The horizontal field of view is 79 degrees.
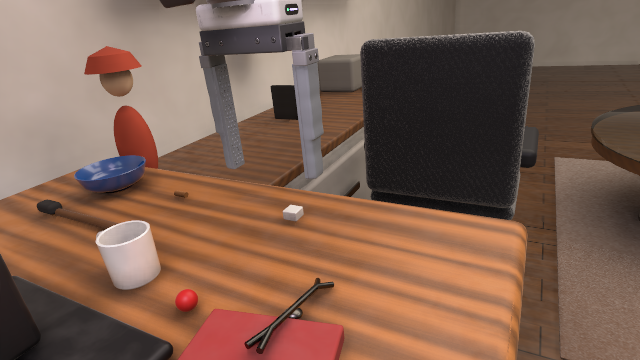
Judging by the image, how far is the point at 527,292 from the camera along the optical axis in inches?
60.59

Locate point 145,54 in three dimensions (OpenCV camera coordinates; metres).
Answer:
(-0.635, -0.457, 1.418)

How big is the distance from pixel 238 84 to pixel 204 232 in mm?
1335

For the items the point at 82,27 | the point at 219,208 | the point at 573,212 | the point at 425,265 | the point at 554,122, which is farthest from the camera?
the point at 554,122

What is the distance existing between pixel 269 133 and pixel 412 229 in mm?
1037

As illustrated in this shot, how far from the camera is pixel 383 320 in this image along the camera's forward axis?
0.451 m

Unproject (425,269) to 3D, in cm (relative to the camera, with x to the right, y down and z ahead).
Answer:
(14.3, 12.2, 52.9)

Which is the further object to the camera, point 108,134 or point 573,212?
point 573,212

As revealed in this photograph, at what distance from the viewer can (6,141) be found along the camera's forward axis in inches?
42.20

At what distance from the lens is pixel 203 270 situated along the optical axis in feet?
1.885

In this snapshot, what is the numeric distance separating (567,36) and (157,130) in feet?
20.227

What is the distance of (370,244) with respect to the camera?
1.956 ft

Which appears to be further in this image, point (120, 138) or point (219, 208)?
point (120, 138)

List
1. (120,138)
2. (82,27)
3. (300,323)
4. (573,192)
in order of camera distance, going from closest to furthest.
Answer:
(300,323) → (120,138) → (82,27) → (573,192)

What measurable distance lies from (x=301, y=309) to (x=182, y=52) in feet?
4.582

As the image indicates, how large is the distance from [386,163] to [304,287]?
0.808 metres

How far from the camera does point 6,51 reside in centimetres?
104.9

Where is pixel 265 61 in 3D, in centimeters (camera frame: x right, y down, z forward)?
(-28.6, -62.1, 204.3)

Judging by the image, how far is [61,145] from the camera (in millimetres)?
1199

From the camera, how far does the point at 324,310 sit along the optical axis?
0.475 metres

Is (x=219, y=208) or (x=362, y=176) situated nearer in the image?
(x=219, y=208)

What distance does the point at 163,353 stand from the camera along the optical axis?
416mm

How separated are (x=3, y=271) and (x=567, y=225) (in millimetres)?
2179
